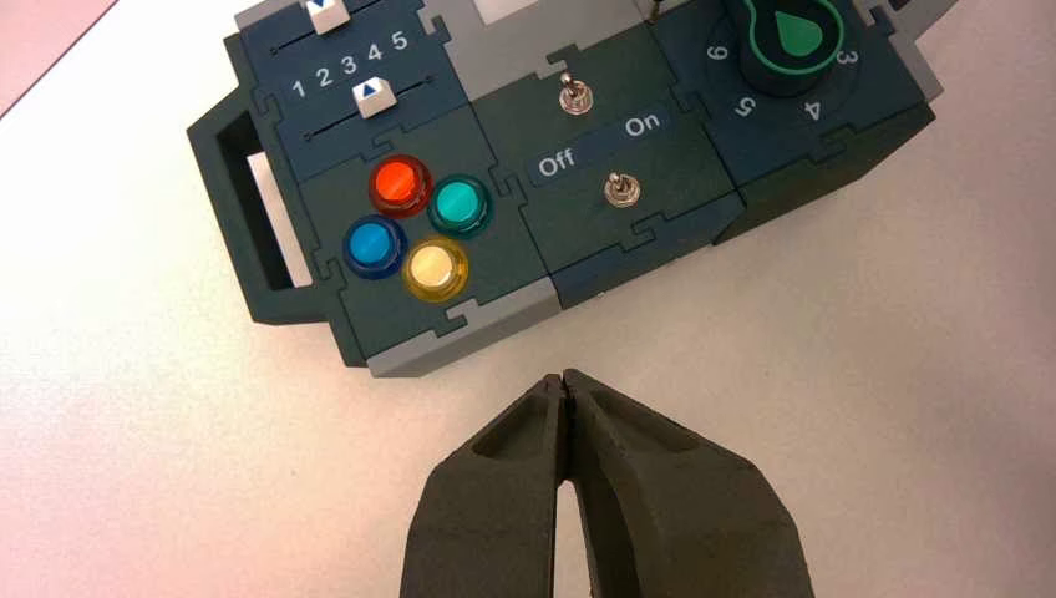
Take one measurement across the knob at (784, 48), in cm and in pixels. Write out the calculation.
Actual span ≈ 4.3 cm
Edge pixels: (740, 48), (841, 48)
Span in pixels = 841 − 740 = 101 px
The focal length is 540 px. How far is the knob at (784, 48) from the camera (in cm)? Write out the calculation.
Distance from the camera = focal length × actual span / span in pixels = 540 × 4.3 / 101 = 23.0 cm
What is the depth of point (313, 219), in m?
0.274
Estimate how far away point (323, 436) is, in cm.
34.6
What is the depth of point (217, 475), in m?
0.349
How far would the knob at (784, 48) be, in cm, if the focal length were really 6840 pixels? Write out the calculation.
Distance from the camera = focal length × actual span / span in pixels = 6840 × 4.3 / 101 = 291.2 cm
